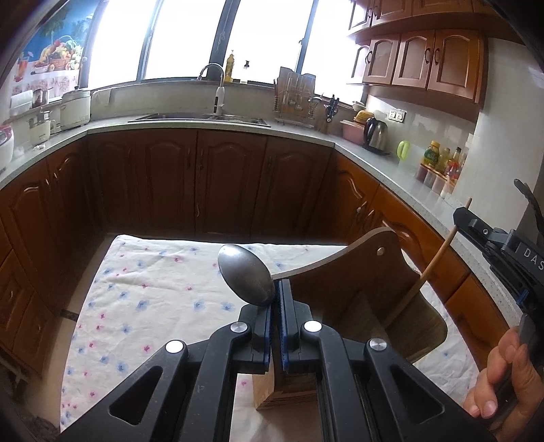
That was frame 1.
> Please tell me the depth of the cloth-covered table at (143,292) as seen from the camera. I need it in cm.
22.5 centimetres
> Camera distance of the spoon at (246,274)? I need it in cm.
8.8 centimetres
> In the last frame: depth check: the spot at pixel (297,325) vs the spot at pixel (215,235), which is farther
The spot at pixel (215,235)
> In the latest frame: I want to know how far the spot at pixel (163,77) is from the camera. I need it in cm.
108.6 centimetres
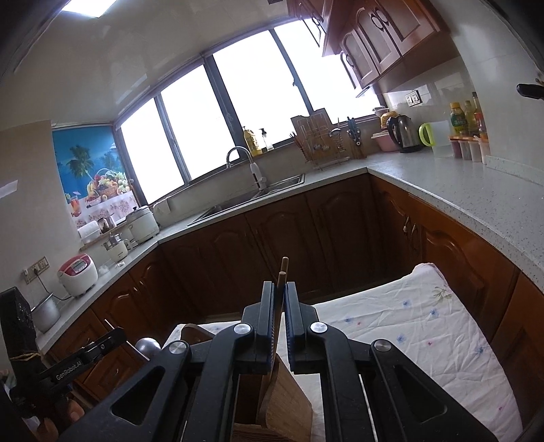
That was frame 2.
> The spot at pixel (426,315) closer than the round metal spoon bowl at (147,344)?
No
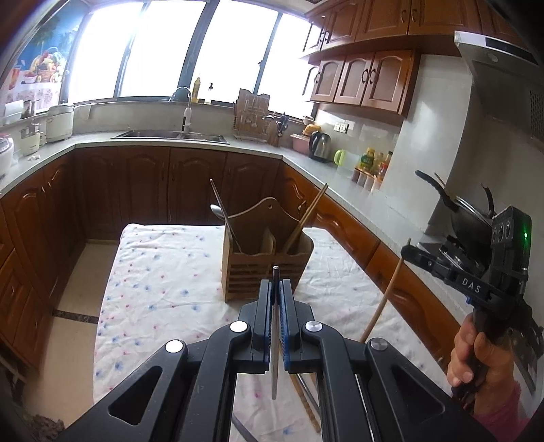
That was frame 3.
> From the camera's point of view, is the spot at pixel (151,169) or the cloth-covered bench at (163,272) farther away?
The spot at pixel (151,169)
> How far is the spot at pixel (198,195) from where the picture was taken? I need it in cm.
116.1 centimetres
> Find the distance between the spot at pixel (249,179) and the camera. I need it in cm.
116.5 centimetres
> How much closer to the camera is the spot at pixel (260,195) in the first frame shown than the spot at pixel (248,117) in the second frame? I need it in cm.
35.3 centimetres
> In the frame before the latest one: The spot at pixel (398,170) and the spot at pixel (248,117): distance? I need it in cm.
113.2 centimetres
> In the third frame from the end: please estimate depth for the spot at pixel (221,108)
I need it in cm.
114.3 centimetres
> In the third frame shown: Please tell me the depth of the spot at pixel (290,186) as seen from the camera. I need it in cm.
113.3 centimetres
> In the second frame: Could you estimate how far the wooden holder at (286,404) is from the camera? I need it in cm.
12.0 centimetres
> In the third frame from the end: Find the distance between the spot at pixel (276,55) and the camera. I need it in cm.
102.7 centimetres
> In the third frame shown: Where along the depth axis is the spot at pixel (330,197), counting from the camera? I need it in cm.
93.6 centimetres
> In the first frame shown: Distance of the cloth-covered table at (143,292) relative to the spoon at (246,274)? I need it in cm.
21.2 centimetres
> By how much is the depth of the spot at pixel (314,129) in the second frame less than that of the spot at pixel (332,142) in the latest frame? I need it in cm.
42.5 centimetres
